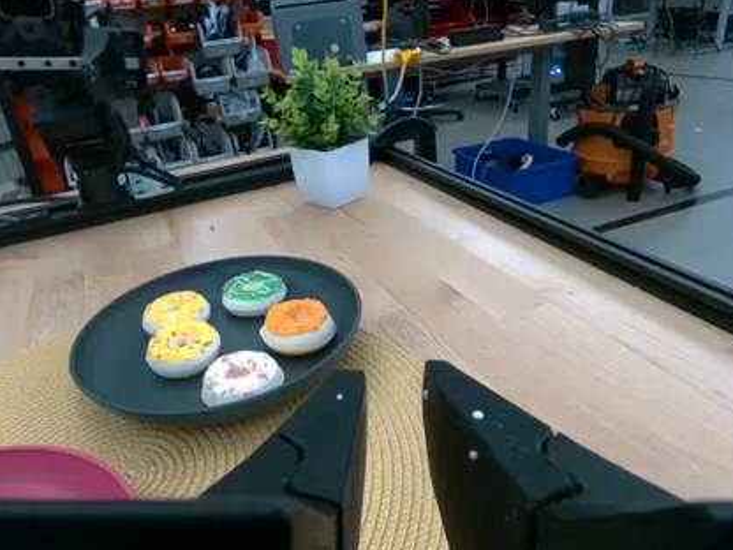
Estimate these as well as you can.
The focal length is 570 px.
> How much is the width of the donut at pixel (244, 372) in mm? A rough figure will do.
From the image, the width of the donut at pixel (244, 372) is estimated at 45mm.
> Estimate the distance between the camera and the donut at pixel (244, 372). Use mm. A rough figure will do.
The donut at pixel (244, 372) lies at roughly 340mm from the camera.
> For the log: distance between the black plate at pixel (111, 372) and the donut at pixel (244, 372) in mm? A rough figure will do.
The donut at pixel (244, 372) lies at a distance from the black plate at pixel (111, 372) of about 97mm.
